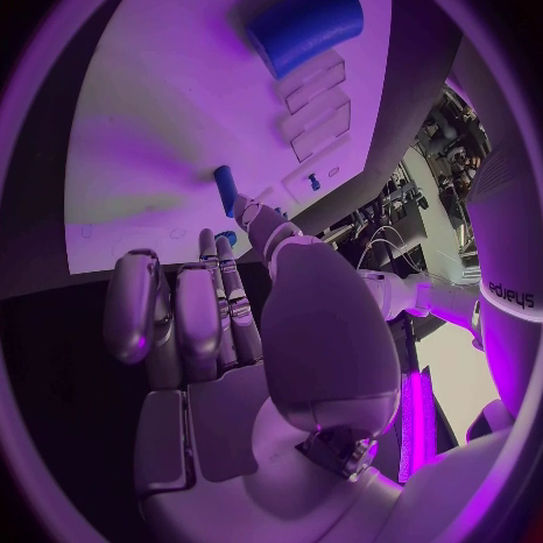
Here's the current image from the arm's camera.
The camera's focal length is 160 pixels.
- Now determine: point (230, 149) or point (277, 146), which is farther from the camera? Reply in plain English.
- Of point (230, 149) and point (277, 146), the one farther from the camera is point (277, 146).
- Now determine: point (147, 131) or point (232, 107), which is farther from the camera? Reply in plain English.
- Of point (147, 131) and point (232, 107), the one farther from the camera is point (232, 107).
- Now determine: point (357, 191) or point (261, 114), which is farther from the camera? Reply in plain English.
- Of point (357, 191) and point (261, 114), the one farther from the camera is point (357, 191).
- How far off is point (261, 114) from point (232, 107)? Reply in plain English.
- The straight-line distance between point (232, 107) and point (261, 114) is 28 mm.
